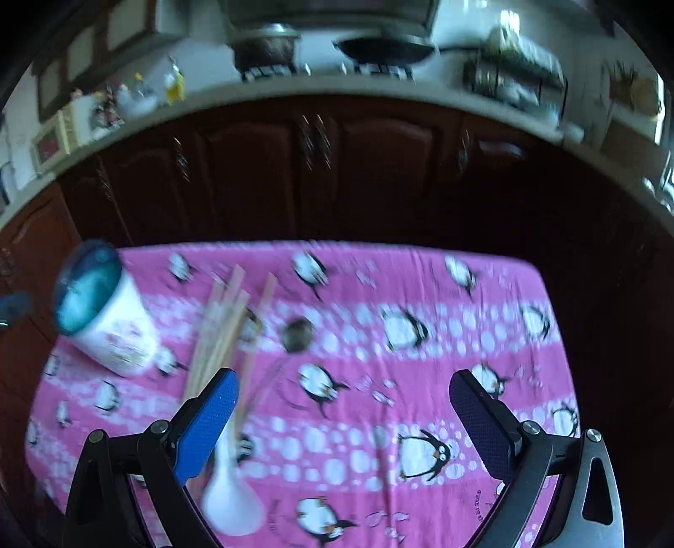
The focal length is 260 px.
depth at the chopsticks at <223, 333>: 306 millimeters
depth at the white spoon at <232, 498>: 177 millimeters
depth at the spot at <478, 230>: 805 millimeters
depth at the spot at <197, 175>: 666 millimeters
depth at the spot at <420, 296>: 317 millimeters
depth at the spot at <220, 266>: 334 millimeters
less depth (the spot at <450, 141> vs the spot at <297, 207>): the spot at <450, 141>
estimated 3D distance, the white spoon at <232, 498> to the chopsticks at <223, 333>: 199 millimeters
